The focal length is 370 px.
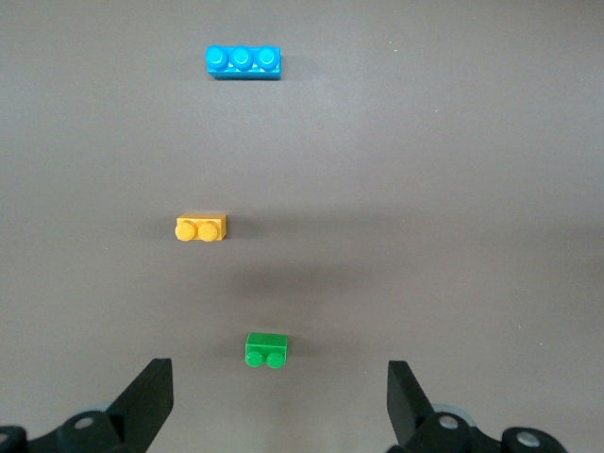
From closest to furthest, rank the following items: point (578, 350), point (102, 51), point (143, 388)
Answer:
1. point (143, 388)
2. point (102, 51)
3. point (578, 350)

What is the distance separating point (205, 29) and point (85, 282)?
16.39 inches

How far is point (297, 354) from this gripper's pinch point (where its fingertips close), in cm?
46.5

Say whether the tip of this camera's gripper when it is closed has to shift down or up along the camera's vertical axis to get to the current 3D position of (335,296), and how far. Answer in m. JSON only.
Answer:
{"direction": "down", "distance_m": 0.044}

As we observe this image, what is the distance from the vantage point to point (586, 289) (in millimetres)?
596

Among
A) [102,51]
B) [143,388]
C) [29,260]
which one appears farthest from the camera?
[29,260]

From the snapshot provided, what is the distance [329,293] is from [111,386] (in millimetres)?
399

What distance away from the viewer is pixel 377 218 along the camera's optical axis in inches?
22.01

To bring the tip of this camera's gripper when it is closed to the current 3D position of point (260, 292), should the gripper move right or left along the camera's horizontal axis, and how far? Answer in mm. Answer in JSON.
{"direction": "left", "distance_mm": 61}

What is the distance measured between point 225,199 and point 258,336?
225 millimetres

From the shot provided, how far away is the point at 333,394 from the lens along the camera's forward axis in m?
0.627

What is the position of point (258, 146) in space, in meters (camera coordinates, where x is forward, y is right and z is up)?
(0.530, -0.068, 0.121)

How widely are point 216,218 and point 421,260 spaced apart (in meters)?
0.321

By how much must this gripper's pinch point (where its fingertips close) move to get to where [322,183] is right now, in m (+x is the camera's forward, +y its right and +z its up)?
(0.381, 0.036, 0.132)

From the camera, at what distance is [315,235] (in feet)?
1.845

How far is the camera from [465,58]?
1.679ft

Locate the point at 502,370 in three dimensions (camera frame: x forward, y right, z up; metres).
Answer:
(0.627, 0.342, -0.242)

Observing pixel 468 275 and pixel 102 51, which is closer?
pixel 102 51

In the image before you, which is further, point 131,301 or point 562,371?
point 562,371

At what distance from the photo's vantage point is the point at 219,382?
24.19 inches

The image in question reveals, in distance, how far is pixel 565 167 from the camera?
0.550 meters

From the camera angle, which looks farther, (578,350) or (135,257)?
(578,350)

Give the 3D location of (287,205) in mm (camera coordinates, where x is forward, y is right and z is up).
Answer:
(550, -26, 38)

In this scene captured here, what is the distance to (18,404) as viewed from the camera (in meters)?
0.610

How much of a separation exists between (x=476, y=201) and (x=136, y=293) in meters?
0.548

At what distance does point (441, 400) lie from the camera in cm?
63.7

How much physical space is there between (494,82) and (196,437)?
29.47 inches
